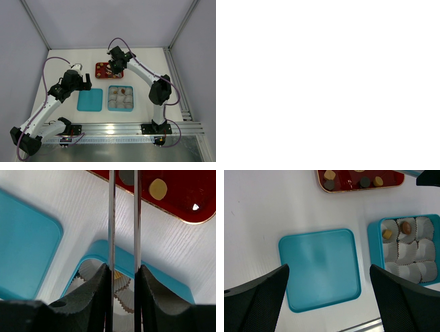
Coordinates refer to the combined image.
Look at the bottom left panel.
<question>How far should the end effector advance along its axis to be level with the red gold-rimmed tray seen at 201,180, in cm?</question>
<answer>14.0</answer>
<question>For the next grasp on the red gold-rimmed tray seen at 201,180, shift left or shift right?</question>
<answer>right</answer>
